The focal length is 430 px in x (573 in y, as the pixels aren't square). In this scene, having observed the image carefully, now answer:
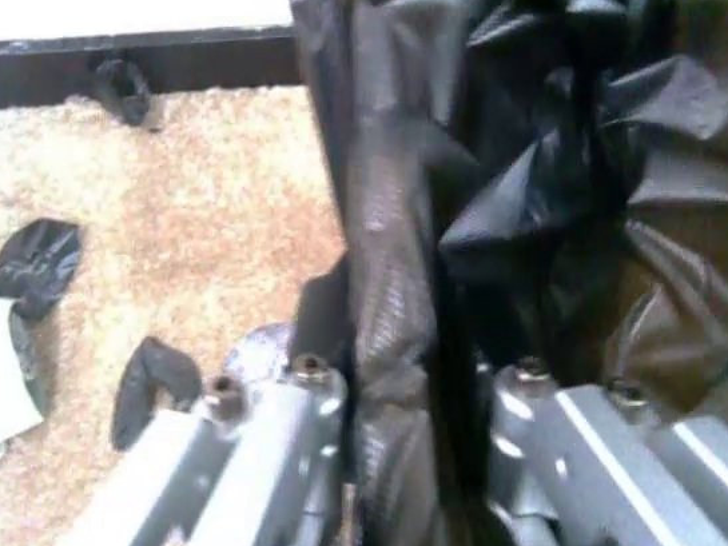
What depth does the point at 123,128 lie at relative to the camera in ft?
1.279

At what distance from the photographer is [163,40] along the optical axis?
1.213ft

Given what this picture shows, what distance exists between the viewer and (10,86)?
0.372 m

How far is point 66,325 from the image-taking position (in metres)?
0.322

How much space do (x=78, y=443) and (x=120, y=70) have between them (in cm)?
23.9

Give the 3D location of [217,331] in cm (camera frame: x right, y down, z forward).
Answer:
(-11.2, 3.4, 33.1)

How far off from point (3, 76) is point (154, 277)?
193mm

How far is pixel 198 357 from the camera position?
1.057 feet

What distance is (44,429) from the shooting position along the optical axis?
11.51 inches

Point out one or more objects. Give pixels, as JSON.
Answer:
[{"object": "bag", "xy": [397, 325]}]

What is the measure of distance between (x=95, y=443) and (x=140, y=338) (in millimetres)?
61

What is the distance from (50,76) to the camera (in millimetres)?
374

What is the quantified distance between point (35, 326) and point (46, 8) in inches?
7.37

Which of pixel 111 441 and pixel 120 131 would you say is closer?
pixel 111 441

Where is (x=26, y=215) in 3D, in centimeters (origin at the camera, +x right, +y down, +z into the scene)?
(-27.6, -3.5, 34.9)

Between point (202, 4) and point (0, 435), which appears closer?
point (0, 435)

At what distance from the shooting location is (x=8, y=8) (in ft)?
1.089
